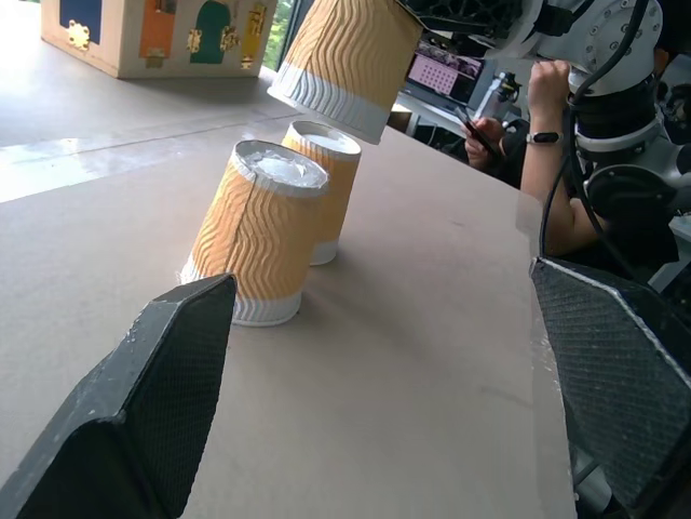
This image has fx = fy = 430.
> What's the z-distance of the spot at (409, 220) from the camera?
About 446mm from the camera.
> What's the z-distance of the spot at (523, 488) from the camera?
About 207mm from the camera.
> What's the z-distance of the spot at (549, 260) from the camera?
About 98mm from the camera.
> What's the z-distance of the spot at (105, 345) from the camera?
About 189mm from the camera.
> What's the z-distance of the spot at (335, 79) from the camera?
About 244mm from the camera.
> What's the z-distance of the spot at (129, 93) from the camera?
About 459mm from the camera.
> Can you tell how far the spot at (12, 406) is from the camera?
Maybe 153mm.
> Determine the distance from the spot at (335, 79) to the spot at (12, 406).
They're about 215mm apart.
